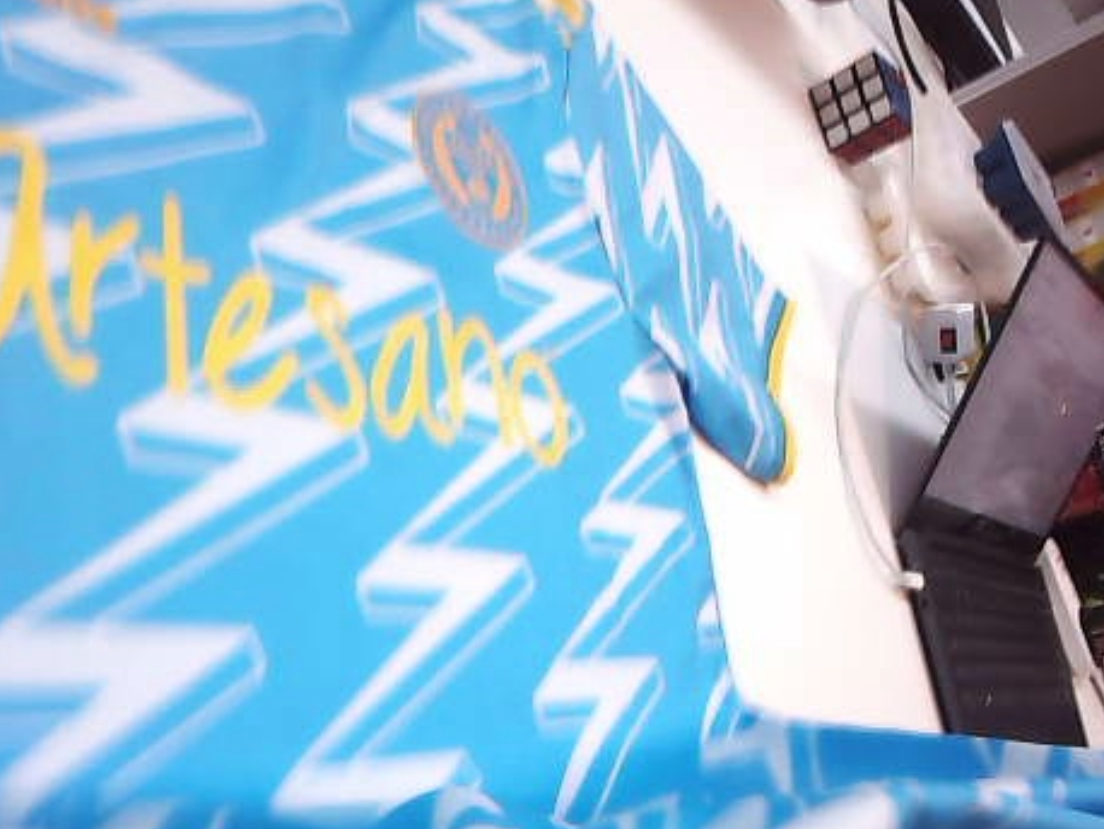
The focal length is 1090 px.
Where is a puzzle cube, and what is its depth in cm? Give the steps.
Position in the image: (856, 100)
Edge pixels: (845, 69), (883, 149)
Span in pixels = √((883 − 845)² + (149 − 69)²) = 89 px
Physical span ≈ 7.0 cm
Distance from the camera = focal length × physical span / span in pixels = 1090 × 7.0 / 89 = 85.7 cm
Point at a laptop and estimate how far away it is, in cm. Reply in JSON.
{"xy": [1013, 456], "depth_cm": 81.7}
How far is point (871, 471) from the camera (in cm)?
77.5
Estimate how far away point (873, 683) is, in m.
0.679
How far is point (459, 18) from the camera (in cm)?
50.5
